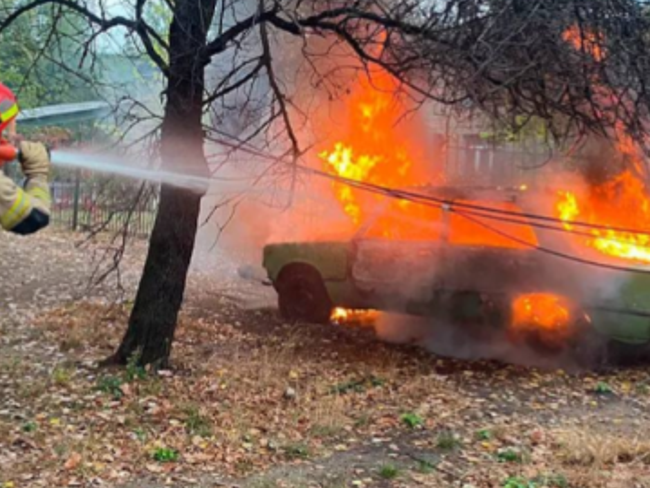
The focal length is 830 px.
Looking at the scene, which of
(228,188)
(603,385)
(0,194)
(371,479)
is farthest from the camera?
(228,188)

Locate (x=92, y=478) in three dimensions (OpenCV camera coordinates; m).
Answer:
(-1.29, 1.31, 4.52)

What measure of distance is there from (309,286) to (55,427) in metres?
4.25

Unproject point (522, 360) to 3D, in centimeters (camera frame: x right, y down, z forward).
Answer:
(182, 108, 806)

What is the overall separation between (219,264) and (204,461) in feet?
31.2

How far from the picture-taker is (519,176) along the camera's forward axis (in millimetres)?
11153

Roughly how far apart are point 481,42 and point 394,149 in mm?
4829

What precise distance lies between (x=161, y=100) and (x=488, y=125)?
3515 mm

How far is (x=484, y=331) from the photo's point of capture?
27.0ft

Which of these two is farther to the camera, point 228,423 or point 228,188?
point 228,188

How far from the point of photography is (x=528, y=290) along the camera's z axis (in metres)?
7.61

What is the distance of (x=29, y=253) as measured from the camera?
14.2m

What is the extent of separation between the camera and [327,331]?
8.87 metres

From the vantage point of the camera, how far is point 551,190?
853cm

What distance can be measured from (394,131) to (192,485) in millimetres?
6581

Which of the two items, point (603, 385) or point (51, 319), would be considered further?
point (51, 319)

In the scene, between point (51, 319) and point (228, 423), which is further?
point (51, 319)

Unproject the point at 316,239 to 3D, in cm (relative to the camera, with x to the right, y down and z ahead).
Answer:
(-10, -5, 905)

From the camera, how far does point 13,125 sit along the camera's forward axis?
3962 mm

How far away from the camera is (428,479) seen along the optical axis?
496cm

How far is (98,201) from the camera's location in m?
15.1

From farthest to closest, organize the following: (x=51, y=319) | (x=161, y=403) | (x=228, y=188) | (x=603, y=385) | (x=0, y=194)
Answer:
(x=228, y=188), (x=51, y=319), (x=603, y=385), (x=161, y=403), (x=0, y=194)

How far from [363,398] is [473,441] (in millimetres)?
1110
